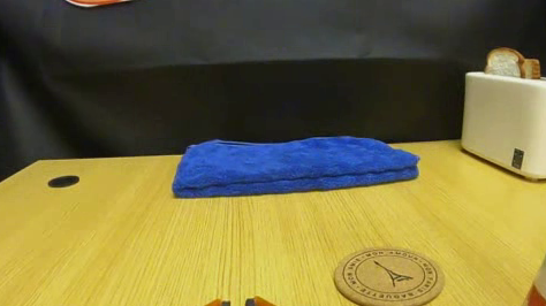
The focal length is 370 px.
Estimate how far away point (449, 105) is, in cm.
59.1
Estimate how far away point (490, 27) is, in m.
0.528
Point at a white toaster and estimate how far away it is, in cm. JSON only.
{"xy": [522, 124], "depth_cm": 40.5}
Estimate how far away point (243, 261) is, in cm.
30.7
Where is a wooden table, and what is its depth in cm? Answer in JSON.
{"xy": [28, 275], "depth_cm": 27.6}
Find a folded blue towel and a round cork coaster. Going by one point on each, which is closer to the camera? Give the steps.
Folded blue towel: at (295, 165), depth: about 47.7 cm
Round cork coaster: at (388, 278), depth: about 25.6 cm
Compare the depths: 25.6 < 47.7
Closer: round cork coaster
